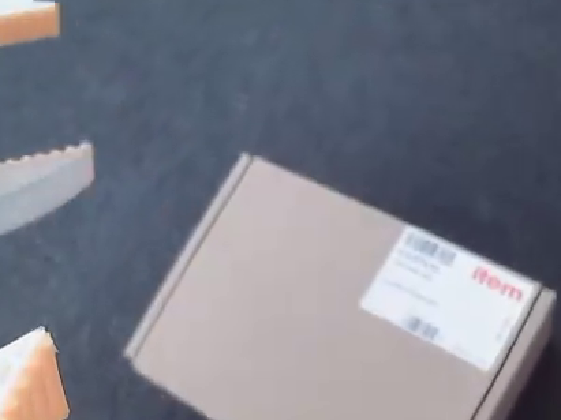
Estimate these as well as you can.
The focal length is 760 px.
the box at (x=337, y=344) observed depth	33 cm
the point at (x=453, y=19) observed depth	50 cm
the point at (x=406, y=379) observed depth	32 cm
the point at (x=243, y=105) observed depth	52 cm
